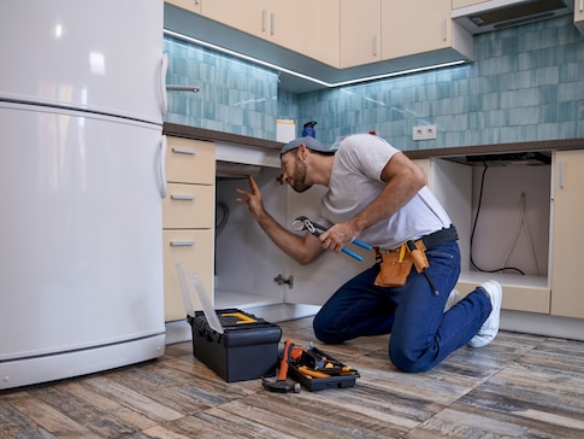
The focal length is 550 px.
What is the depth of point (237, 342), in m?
1.734
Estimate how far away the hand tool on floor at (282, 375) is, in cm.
160.8
